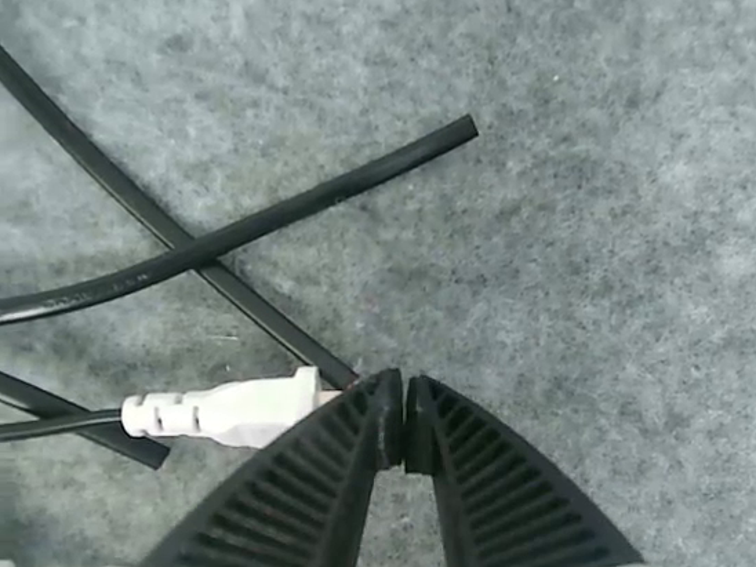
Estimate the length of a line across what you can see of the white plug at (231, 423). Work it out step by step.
Physical span: about 1.3 cm
Edges: (224, 383), (235, 446)
Span in pixels = sqrt((235 - 224)^2 + (446 - 383)^2) = 64 px
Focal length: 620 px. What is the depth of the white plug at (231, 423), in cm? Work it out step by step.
Distance from the camera = focal length * physical span / span in pixels = 620 * 1.3 / 64 = 12.6 cm
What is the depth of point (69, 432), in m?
0.127
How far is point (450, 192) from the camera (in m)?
0.145
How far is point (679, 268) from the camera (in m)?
0.148
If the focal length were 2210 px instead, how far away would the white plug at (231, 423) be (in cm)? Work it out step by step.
Distance from the camera = focal length * physical span / span in pixels = 2210 * 1.3 / 64 = 44.9 cm
